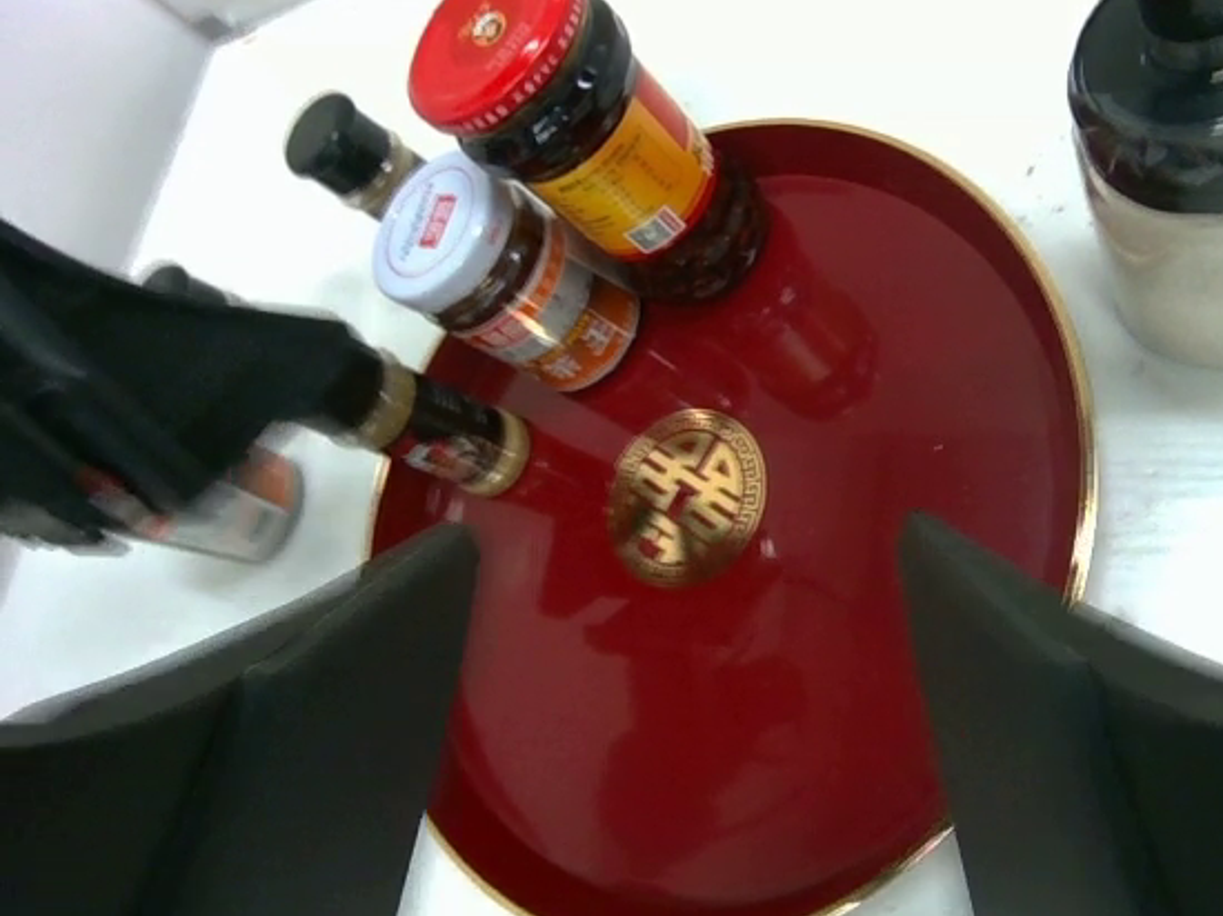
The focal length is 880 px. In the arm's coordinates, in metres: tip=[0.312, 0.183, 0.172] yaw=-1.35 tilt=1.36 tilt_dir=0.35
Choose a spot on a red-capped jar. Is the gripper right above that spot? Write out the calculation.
Red-capped jar: at (525, 72)
Where the gripper would land: (953, 670)
Offset right in the image ≈ -0.060 m
Offset up in the image ≈ 0.152 m
Image right, in the arm's axes = (cos(yaw), sin(yaw)) = (cos(-1.35), sin(-1.35)) = (0.219, -0.976)
Image up, in the arm's axes = (-sin(yaw), cos(yaw)) = (0.976, 0.219)
Move = offset right × image right + offset up × image up = -0.060 × (0.219, -0.976) + 0.152 × (0.976, 0.219) = (0.135, 0.092) m
Goal = tip + move = (0.312, 0.183) + (0.135, 0.092) = (0.447, 0.275) m
Length of the move = √(0.135² + 0.092²) = 0.163 m
Lined up (within 0.02 m)? 0.163 ≥ 0.02, so no
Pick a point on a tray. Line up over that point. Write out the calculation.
Tray: at (690, 763)
Where the gripper would land: (953, 670)
Offset right in the image ≈ -0.094 m
Offset up in the image ≈ -0.022 m
Image right, in the arm's axes = (cos(yaw), sin(yaw)) = (cos(-1.35), sin(-1.35)) = (0.219, -0.976)
Image up, in the arm's axes = (-sin(yaw), cos(yaw)) = (0.976, 0.219)
Move = offset right × image right + offset up × image up = -0.094 × (0.219, -0.976) + (-0.022) × (0.976, 0.219) = (-0.042, 0.087) m
Goal = tip + move = (0.312, 0.183) + (-0.042, 0.087) = (0.270, 0.270) m
Length of the move = √((-0.042)² + 0.087²) = 0.097 m
Lined up before moving (within 0.02 m)? 0.097 ≥ 0.02, so no
